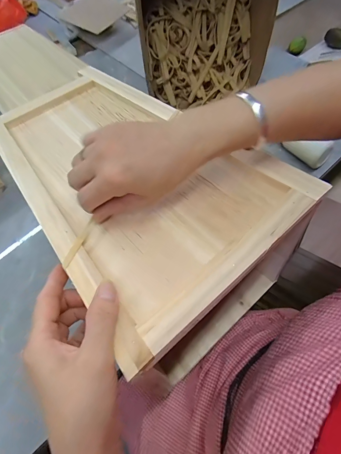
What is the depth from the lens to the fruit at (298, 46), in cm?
90.8
